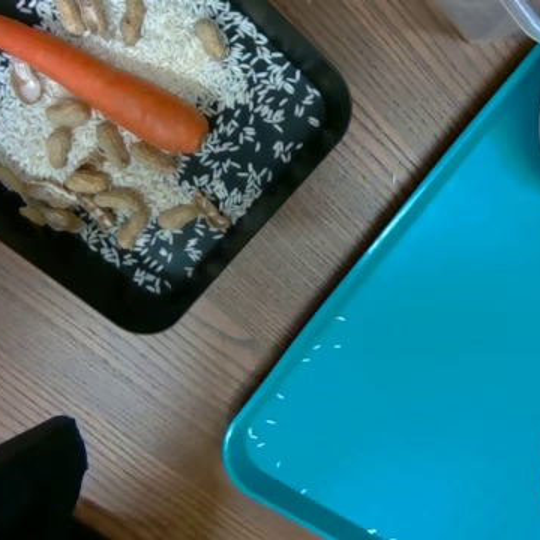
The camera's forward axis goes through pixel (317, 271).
Give me the position of the carrot, taking the gripper's closed fingertip point as the reference, in m along the camera axes (x right, y down, z forward).
[-0.094, -0.122, 0.161]
